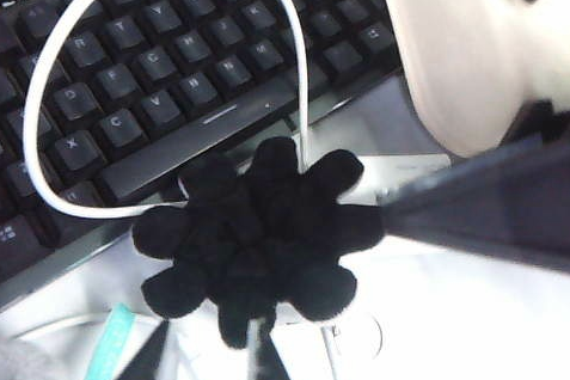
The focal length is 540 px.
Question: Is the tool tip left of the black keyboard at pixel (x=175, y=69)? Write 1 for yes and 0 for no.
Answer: 0

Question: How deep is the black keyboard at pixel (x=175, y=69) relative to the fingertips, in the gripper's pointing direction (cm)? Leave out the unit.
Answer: 15.2

